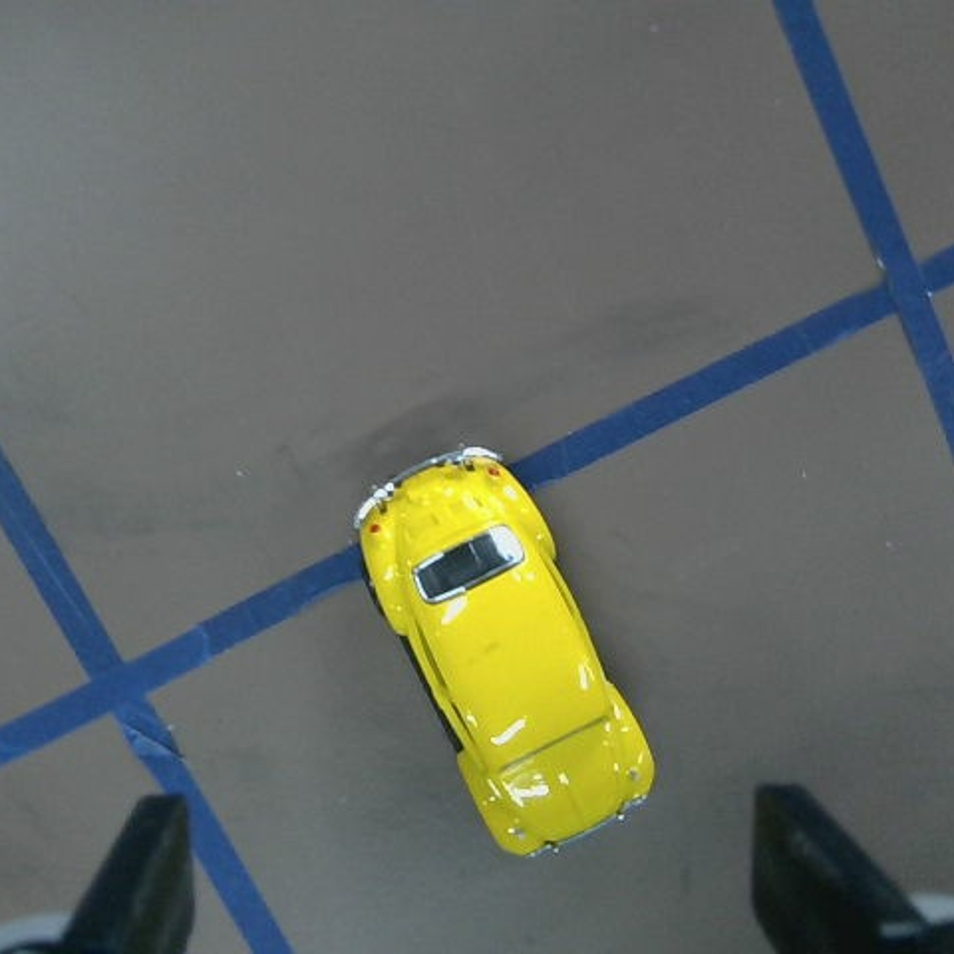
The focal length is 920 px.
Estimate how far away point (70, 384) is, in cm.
23.4
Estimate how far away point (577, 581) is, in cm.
25.4
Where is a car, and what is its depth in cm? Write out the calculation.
Pixel: (462, 575)
Opposite edges: (412, 467), (594, 830)
Apparent span = sqrt((594 - 412)^2 + (830 - 467)^2) = 406 px
True span: about 10.6 cm
Depth = focal length * true span / apparent span = 920 * 10.6 / 406 = 24.0 cm
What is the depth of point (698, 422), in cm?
25.0
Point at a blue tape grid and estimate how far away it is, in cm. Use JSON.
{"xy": [126, 680], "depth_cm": 24.7}
